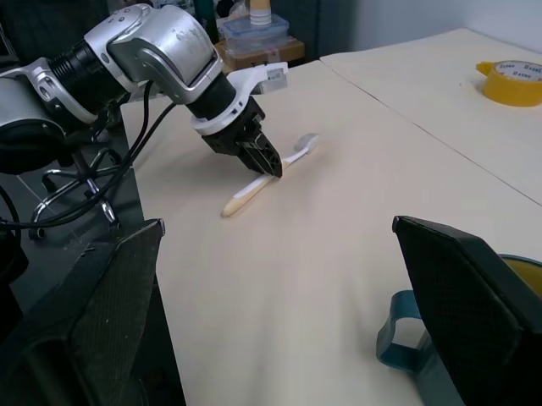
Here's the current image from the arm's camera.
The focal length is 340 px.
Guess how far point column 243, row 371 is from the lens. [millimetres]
approximately 253 millimetres
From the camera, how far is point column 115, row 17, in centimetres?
approximately 29.0 centimetres
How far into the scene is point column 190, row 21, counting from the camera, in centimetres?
approximately 28.1 centimetres
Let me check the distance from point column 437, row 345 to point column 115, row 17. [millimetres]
approximately 337 millimetres
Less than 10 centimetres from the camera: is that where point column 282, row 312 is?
no
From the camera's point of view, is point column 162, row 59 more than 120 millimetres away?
yes
